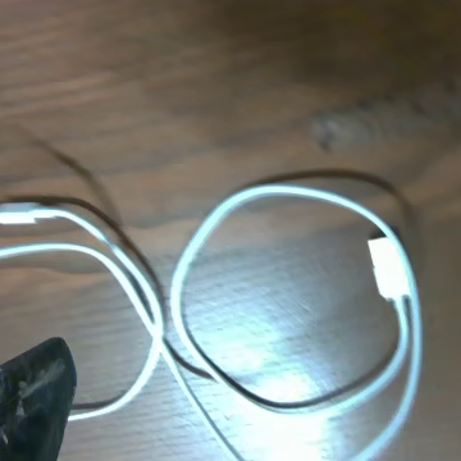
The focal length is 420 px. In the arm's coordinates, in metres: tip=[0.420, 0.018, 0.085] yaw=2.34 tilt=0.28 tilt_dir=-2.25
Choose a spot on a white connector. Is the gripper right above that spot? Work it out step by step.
White connector: pixel (387, 268)
Where the gripper would land: (278, 275)
Error right in the image ≈ 0.048 m
Error up in the image ≈ 0.005 m
Image right, in the arm's axes = (cos(yaw), sin(yaw)) = (cos(2.34), sin(2.34)) = (-0.696, 0.718)
Image up, in the arm's axes = (-sin(yaw), cos(yaw)) = (-0.718, -0.696)
Move = error right × image right + error up × image up = 0.048 × (-0.696, 0.718) + 0.005 × (-0.718, -0.696) = (-0.037, 0.031) m
Target = tip + move = (0.420, 0.018) + (-0.037, 0.031) = (0.383, 0.049) m
Distance to move = √((-0.037)² + 0.031²) = 0.048 m
Lined up (within 0.02 m)? 0.048 ≥ 0.02, so no
